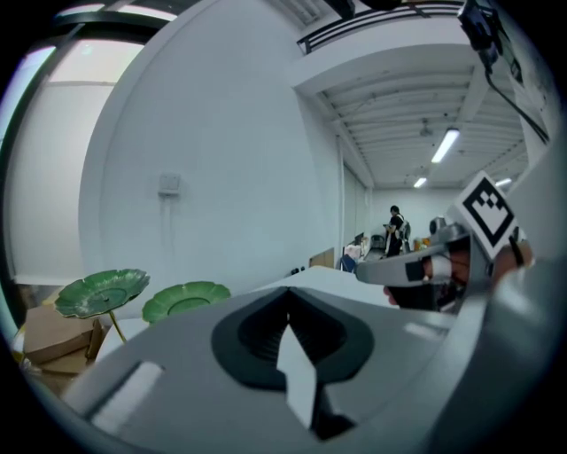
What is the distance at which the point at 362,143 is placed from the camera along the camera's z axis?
89.73 inches

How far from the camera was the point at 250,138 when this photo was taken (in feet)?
2.33

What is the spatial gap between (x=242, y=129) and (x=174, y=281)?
84.1cm

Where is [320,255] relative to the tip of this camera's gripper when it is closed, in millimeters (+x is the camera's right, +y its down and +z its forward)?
(379, 320, 1271)

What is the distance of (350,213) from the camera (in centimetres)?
299.8

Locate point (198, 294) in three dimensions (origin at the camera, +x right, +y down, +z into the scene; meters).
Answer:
(-0.221, 0.192, 0.286)

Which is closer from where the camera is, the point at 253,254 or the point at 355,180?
the point at 253,254

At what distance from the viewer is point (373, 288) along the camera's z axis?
56.5cm

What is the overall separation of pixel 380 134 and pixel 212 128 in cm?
270.7

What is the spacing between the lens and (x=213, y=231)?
0.58 m

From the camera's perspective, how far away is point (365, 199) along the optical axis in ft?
15.04

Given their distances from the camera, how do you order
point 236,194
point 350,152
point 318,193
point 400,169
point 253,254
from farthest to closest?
point 400,169
point 350,152
point 318,193
point 253,254
point 236,194

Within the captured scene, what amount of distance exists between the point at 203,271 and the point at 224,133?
69.7cm

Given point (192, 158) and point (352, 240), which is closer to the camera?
point (192, 158)

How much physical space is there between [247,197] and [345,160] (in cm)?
282.2

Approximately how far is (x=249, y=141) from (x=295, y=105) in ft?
2.49

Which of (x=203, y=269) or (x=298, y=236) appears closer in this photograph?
(x=203, y=269)

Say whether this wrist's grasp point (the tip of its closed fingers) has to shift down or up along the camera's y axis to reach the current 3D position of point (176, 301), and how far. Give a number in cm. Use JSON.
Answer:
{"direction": "down", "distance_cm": 14.3}

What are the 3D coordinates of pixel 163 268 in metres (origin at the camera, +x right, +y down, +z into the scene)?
(-0.488, 0.191, 0.415)

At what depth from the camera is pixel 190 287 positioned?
0.973 ft

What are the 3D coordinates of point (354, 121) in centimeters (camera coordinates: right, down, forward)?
(111.6, -158.3, 167.7)

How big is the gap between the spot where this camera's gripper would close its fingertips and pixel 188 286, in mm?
351

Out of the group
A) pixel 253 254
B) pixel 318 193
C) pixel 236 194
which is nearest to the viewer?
pixel 236 194

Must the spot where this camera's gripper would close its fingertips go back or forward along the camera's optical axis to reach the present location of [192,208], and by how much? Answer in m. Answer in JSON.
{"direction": "forward", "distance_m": 0.403}

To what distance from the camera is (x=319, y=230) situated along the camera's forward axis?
1371 millimetres

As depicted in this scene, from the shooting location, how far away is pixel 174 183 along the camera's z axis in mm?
429

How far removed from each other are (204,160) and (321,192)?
45.29 inches
